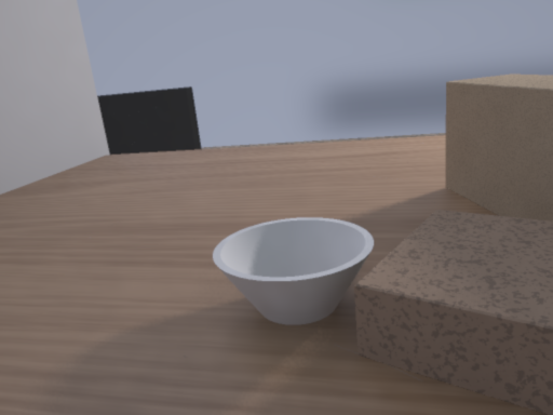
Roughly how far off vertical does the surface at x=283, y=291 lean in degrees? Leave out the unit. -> 30
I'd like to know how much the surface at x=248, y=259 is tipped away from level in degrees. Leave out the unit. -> 59
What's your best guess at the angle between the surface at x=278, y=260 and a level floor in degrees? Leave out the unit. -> 59
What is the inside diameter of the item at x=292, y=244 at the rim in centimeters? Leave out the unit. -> 7.9
